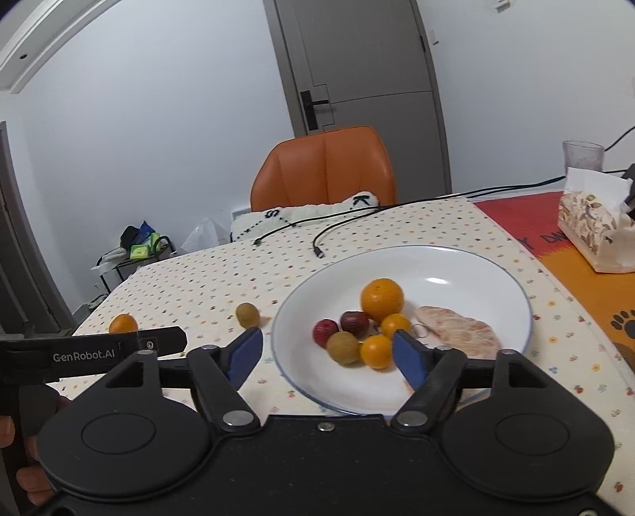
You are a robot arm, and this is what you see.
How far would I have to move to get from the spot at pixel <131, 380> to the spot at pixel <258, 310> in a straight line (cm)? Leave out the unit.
26.3

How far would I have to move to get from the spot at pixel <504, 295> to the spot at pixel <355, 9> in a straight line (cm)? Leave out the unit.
180.2

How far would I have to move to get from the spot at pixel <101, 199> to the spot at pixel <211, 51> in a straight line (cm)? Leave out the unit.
130.7

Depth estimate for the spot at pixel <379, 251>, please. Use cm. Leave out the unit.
31.3

